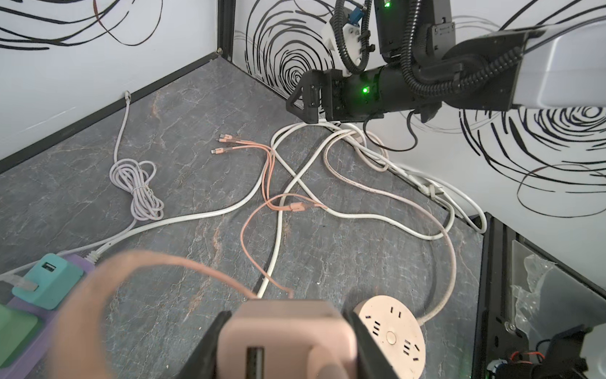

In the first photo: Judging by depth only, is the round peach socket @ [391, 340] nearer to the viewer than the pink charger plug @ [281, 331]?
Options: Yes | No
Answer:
No
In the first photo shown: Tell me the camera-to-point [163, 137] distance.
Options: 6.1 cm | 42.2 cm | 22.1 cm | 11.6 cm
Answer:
42.2 cm
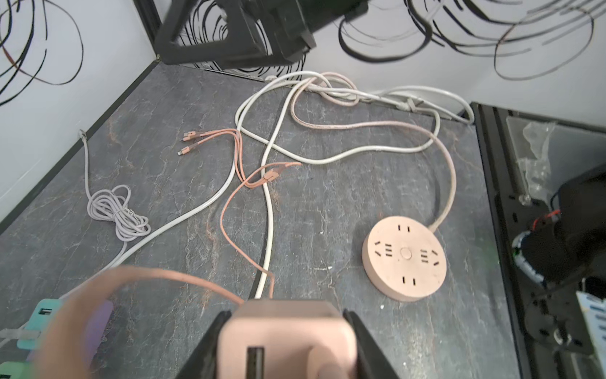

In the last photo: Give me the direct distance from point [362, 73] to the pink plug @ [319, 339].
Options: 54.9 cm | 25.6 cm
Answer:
54.9 cm
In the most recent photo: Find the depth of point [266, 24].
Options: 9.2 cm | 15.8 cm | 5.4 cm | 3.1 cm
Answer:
15.8 cm
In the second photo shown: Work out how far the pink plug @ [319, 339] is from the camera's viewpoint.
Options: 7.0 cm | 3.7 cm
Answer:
7.0 cm
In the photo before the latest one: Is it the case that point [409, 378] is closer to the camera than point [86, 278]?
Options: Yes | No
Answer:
No
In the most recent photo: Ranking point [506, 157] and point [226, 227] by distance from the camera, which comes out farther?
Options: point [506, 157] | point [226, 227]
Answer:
point [506, 157]
